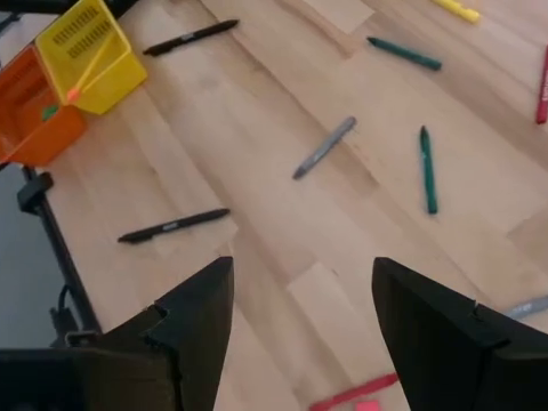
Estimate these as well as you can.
Along the camera's viewing axis, the spot at (x=473, y=54) is 371 mm out.
The spot at (x=361, y=385) sits 313 mm from the camera.
Along the camera's viewing axis, the spot at (x=25, y=267) is 1574 mm out.
